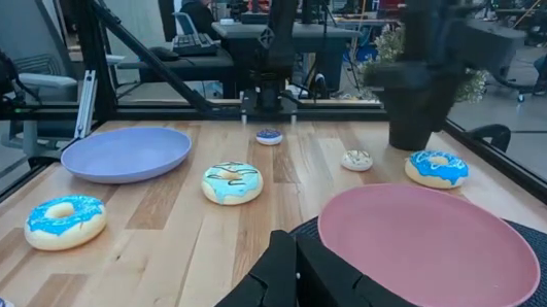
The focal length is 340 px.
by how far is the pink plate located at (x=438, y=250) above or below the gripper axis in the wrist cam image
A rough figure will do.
Down by 12 centimeters.

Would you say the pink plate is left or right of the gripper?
Right.

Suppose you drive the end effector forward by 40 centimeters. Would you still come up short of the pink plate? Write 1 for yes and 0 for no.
0

